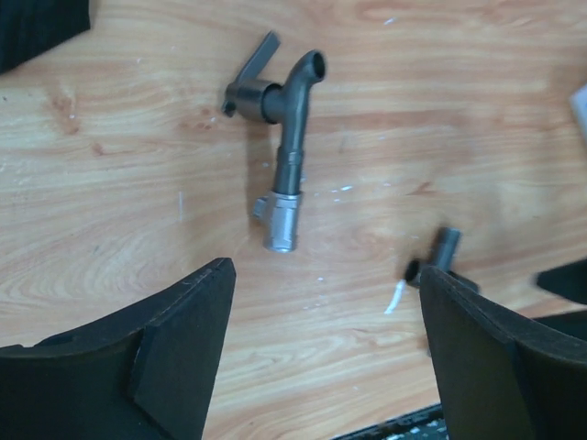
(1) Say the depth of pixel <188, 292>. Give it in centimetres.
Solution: Approximately 11.1 cm.
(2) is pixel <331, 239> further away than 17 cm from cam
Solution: Yes.
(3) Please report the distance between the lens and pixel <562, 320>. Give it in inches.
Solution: Approximately 9.2 in.
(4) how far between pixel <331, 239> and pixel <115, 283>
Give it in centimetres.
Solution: Approximately 16.5 cm.
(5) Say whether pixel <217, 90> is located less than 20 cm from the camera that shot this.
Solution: No.
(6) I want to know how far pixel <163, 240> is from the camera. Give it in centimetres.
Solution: Approximately 29.7 cm.
